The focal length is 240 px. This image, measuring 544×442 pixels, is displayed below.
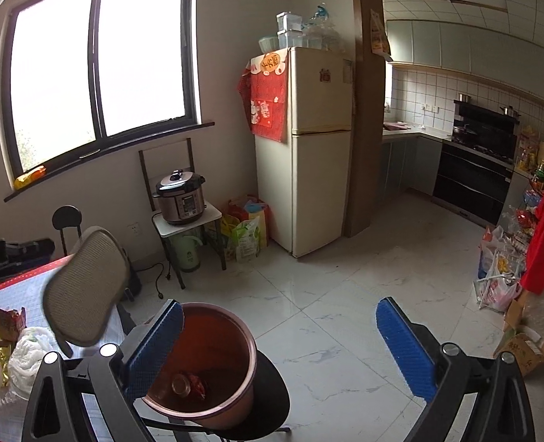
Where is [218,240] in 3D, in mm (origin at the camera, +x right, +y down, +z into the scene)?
(-338, 120, 1499)

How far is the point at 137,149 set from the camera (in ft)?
4.267

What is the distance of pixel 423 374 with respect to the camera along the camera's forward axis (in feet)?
0.195

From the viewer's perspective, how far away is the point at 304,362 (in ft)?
3.261

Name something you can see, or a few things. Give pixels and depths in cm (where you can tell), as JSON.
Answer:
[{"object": "small stand", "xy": [209, 215], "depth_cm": 138.8}, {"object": "window", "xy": [96, 70]}]

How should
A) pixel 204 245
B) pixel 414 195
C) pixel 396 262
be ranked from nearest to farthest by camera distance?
pixel 396 262, pixel 204 245, pixel 414 195

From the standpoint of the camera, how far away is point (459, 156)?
1.952 meters

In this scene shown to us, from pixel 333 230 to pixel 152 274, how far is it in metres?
1.387

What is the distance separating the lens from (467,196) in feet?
6.570

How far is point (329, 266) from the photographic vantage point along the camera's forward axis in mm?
1596

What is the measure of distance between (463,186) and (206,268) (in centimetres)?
271.4

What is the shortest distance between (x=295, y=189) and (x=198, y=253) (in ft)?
2.941

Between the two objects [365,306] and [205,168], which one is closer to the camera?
[365,306]

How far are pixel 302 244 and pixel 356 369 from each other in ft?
2.983

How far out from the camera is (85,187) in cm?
116.2

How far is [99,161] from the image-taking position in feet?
3.828

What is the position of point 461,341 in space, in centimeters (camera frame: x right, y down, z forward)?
(108.9, 68.2, 91.5)

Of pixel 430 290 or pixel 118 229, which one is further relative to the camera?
pixel 118 229
